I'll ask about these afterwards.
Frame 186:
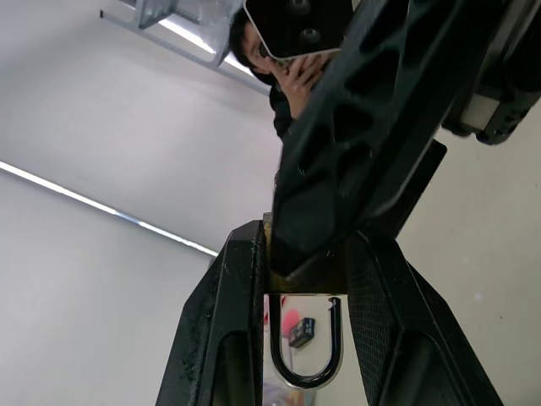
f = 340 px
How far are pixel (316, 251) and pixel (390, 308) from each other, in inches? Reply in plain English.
The estimated distance from pixel (390, 308) to pixel (316, 251) is 0.9 inches.

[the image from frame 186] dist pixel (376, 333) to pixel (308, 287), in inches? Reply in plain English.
The segment joining pixel (376, 333) and pixel (308, 287) has a length of 0.8 inches.

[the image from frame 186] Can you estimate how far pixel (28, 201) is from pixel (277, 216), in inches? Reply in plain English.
The distance separating pixel (277, 216) and pixel (28, 201) is roughly 40.1 inches.

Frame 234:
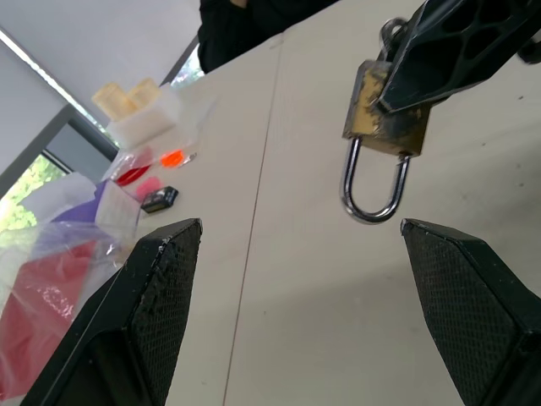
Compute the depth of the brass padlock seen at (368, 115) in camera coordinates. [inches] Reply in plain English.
The z-distance from the camera to the brass padlock seen at (368, 115) is 3.8 inches.

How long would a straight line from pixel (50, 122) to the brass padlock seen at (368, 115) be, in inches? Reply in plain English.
Between pixel (50, 122) and the brass padlock seen at (368, 115), the distance is 35.7 inches.

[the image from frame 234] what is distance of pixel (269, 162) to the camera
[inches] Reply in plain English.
The image puts pixel (269, 162) at a depth of 14.4 inches.

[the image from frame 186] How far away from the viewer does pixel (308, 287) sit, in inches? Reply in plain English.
The distance from the camera to pixel (308, 287) comes out to 3.3 inches.

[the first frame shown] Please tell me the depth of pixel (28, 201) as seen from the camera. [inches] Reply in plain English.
Along the camera's viewing axis, pixel (28, 201) is 34.2 inches out.

